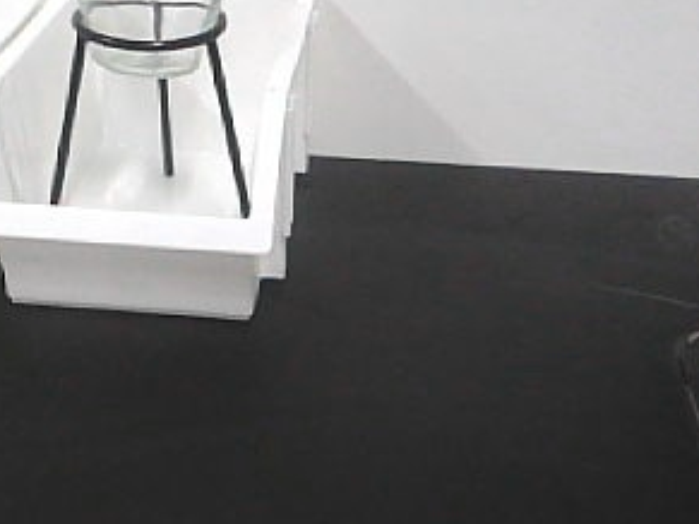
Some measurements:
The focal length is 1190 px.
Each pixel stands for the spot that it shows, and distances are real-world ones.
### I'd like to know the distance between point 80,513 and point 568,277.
Roughly 31.6 centimetres.

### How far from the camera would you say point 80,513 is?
I'd estimate 48.2 centimetres.

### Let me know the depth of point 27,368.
It's about 56.7 centimetres away.

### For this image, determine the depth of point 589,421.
The depth is 55.6 centimetres.

